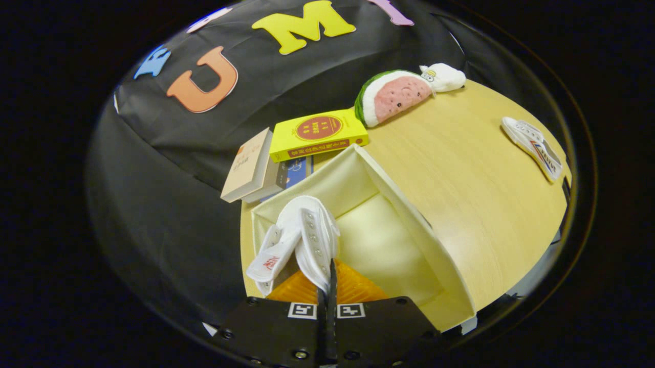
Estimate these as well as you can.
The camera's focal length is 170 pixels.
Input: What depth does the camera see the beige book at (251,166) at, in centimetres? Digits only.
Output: 41.1
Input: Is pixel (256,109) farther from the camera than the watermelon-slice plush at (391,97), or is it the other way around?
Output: pixel (256,109)
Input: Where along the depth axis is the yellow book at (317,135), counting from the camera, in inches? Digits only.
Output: 15.9
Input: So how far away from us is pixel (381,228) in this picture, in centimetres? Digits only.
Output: 27.5
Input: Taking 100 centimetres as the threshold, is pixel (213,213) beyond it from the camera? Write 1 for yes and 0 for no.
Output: 0
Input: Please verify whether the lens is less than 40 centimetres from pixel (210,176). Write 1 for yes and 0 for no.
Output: 0
